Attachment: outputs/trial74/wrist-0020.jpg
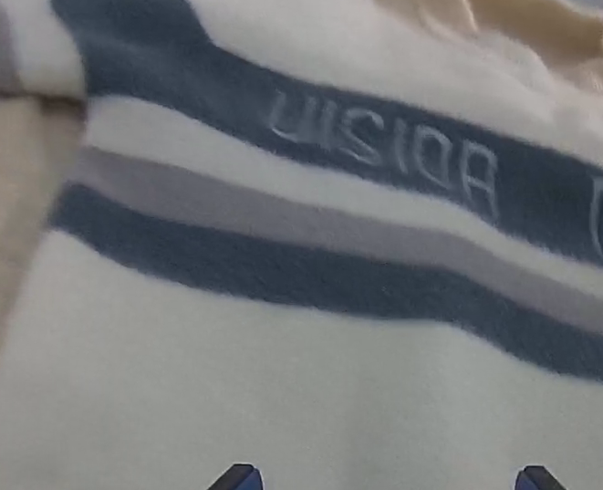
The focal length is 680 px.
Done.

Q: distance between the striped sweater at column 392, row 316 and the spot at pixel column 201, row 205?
Best guess: 9.5 centimeters.
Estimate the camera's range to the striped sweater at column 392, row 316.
Maybe 26.8 centimeters.
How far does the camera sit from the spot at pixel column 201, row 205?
The camera is 29.3 centimeters from the spot at pixel column 201, row 205.
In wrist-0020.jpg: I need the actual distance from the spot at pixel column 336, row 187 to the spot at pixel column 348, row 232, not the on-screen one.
roughly 3.1 centimeters
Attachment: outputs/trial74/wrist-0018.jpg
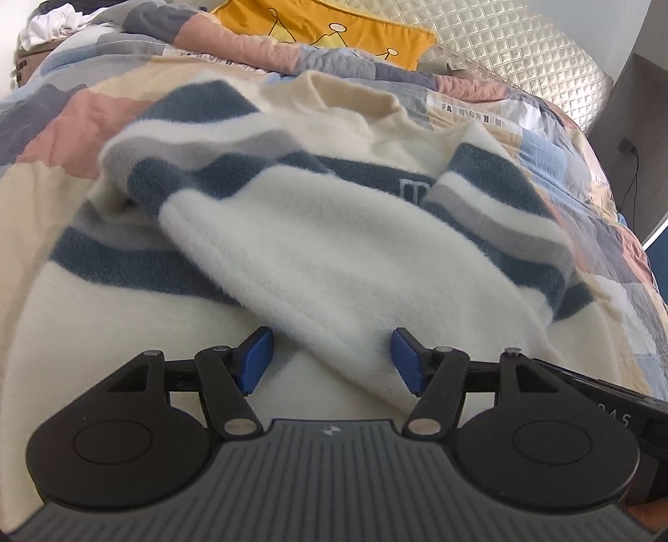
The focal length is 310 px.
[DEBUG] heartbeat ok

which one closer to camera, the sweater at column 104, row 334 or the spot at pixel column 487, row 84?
The sweater at column 104, row 334 is the nearer one.
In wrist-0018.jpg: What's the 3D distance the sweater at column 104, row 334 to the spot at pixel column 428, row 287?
Roughly 18.4 centimeters in a straight line.
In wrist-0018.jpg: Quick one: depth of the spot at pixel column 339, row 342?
That's 14.5 centimeters.
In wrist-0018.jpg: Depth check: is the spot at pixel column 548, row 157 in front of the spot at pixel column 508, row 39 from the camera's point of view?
Yes.
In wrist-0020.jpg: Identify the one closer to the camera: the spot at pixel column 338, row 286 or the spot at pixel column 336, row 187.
the spot at pixel column 338, row 286
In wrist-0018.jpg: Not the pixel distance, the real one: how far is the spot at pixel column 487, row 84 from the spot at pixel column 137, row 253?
approx 85.6 centimeters
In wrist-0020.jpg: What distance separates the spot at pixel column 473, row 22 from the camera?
Approximately 49.6 centimeters.
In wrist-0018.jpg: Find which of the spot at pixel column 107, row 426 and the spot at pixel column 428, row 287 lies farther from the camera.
The spot at pixel column 428, row 287 is further away.
